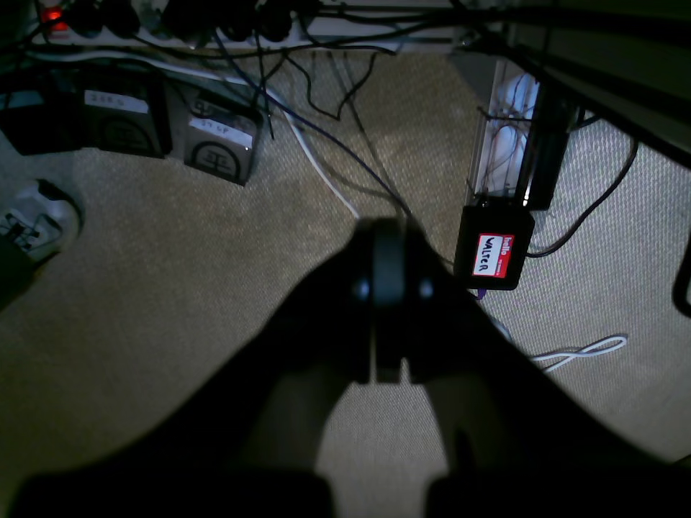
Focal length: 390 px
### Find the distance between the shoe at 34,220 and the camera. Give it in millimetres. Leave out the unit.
709

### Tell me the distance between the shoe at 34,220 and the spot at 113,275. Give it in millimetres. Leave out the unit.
148

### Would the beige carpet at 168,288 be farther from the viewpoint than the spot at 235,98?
yep

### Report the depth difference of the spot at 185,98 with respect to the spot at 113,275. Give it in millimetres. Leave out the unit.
-196

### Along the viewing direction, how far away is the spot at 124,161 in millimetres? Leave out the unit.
652

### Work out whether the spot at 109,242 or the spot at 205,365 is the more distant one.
spot at 205,365

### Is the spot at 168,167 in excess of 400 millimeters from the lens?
yep

